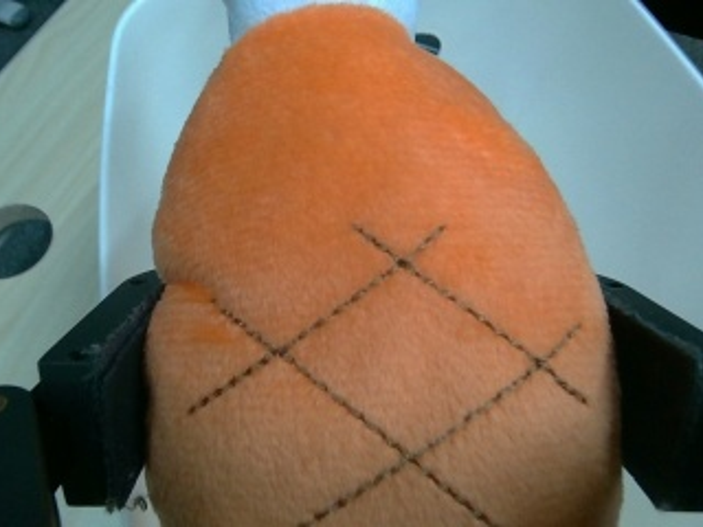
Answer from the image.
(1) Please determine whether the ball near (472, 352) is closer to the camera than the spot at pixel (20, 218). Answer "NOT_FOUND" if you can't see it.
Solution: NOT_FOUND
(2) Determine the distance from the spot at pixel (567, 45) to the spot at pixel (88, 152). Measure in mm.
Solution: 274 millimetres
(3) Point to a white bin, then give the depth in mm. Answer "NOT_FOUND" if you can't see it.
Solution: (695, 165), 169 millimetres
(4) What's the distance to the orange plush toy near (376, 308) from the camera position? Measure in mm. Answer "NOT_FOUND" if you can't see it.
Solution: 64 millimetres
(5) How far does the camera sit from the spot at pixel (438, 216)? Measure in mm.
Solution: 65 millimetres
